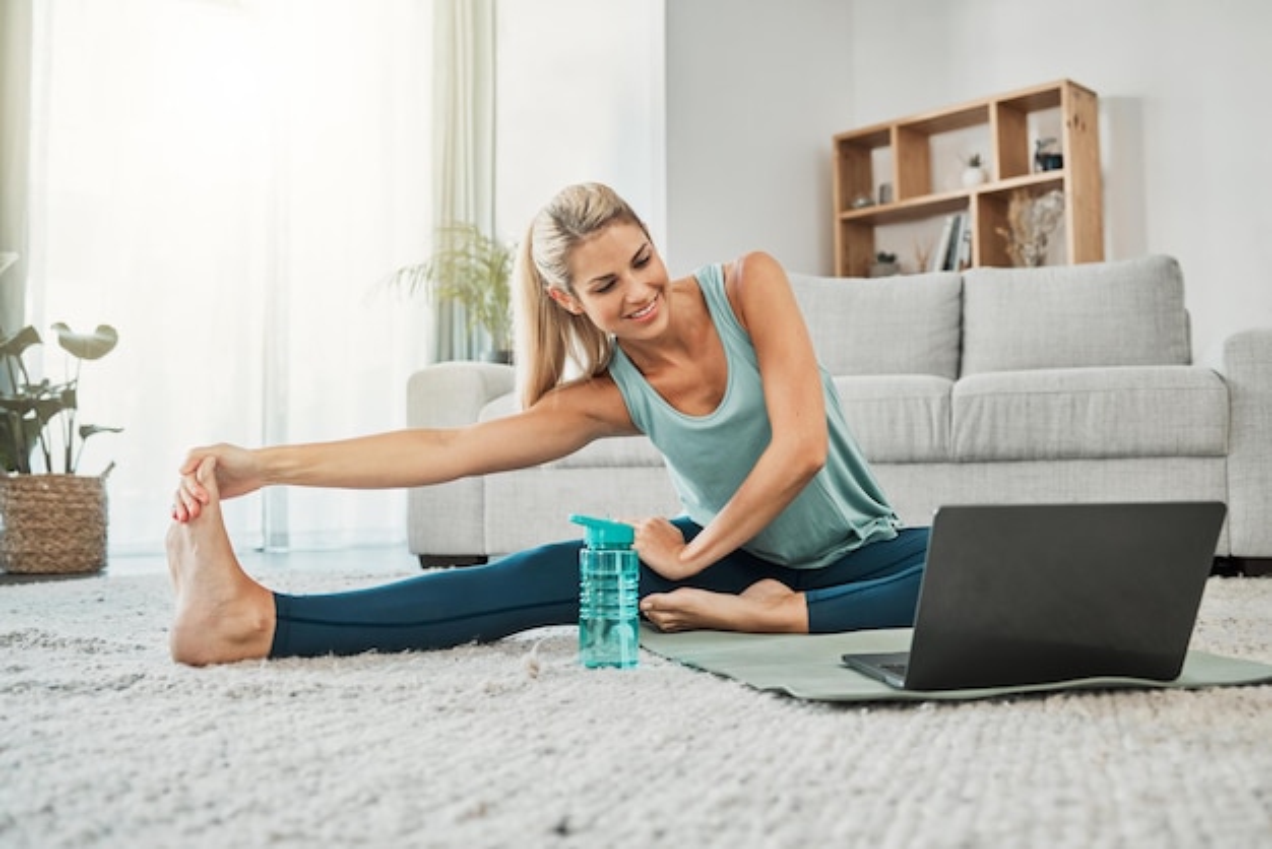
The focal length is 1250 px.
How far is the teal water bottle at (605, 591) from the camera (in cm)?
142.6
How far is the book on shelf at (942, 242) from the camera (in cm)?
518.4
